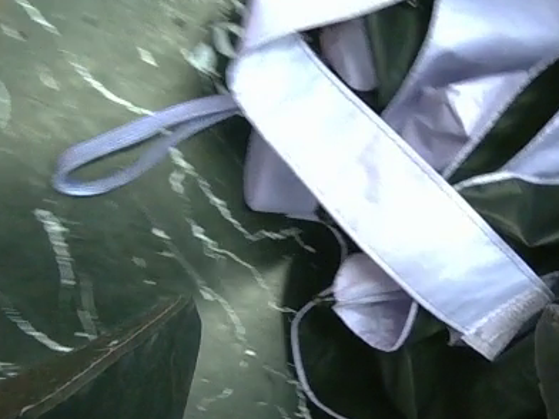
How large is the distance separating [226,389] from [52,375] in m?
0.154

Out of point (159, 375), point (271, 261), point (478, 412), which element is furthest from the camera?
point (271, 261)

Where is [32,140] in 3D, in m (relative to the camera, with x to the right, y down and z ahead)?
(-0.081, -0.023, 0.221)

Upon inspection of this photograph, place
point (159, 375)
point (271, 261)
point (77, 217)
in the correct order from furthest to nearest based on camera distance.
point (271, 261)
point (77, 217)
point (159, 375)

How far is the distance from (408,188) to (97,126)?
0.116 meters

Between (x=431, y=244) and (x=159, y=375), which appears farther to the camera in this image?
(x=431, y=244)

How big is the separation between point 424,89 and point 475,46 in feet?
0.065

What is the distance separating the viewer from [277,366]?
252 millimetres

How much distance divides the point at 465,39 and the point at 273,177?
8.6cm

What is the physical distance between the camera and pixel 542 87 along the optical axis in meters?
0.170

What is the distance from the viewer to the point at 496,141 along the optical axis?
0.577 feet

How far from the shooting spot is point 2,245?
0.221 m

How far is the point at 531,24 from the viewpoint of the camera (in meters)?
0.184

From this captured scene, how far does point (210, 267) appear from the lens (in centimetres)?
24.2

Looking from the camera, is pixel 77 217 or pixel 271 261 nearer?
pixel 77 217

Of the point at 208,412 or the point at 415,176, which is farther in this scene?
the point at 208,412

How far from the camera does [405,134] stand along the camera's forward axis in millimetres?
191

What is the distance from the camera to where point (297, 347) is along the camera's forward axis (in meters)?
0.253

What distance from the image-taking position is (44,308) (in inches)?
8.88

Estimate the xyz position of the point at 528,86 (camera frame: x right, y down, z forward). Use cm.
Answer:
(7.2, -3.6, 17.2)

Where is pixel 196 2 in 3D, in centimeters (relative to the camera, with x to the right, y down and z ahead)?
(-2.9, -7.5, 23.4)

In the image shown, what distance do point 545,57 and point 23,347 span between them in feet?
0.654

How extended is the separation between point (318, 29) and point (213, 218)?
0.282 ft
